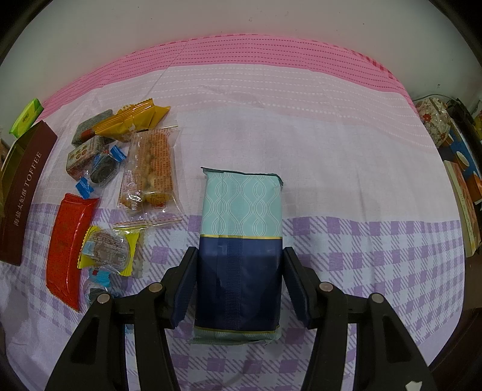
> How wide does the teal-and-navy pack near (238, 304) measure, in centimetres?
I'd say 4.9 centimetres.
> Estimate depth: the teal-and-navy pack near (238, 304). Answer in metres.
Somewhere near 0.096 metres.
